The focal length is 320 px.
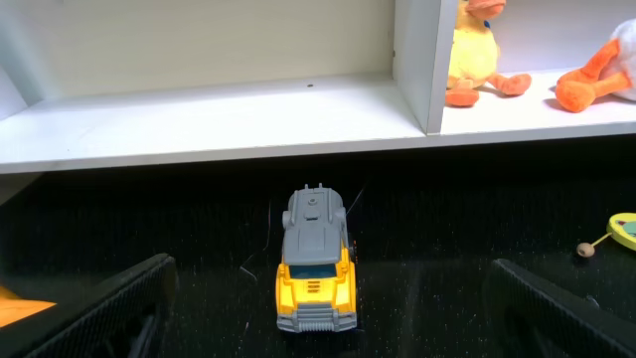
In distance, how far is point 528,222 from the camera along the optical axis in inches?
12.62

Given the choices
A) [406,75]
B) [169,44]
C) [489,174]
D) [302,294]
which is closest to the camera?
[302,294]

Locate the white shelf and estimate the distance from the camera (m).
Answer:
[199, 125], 0.349 m

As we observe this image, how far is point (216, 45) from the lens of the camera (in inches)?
17.27

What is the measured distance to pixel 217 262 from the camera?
31.1 cm

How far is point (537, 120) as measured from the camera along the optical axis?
292mm

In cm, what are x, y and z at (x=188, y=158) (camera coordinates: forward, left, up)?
(30.5, 11.6, 2.0)

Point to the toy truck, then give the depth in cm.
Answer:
(317, 261), 21.2 cm

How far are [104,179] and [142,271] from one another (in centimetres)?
46.2

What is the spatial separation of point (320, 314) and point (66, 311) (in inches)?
6.85

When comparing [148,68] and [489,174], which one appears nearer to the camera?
[489,174]

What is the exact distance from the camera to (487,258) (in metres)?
0.287

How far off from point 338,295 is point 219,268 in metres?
0.135

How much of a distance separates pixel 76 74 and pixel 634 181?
28.75 inches

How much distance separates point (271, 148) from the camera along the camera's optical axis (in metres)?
0.298

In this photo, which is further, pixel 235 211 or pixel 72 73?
pixel 72 73

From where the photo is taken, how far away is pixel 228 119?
356 millimetres

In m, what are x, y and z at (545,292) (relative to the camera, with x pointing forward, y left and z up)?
(0.075, -0.055, -0.026)

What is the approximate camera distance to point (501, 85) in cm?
33.9
